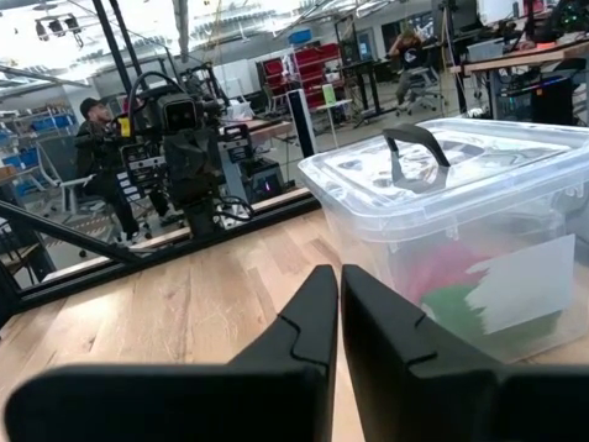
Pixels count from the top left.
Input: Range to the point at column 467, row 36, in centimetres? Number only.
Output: 355.8
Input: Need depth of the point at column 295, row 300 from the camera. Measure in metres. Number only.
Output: 0.083
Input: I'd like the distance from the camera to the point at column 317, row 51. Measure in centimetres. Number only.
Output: 467.1
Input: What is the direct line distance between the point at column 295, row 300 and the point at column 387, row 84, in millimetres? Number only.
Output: 5217
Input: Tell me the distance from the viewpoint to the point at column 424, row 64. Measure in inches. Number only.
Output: 184.5
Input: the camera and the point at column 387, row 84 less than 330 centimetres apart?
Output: No
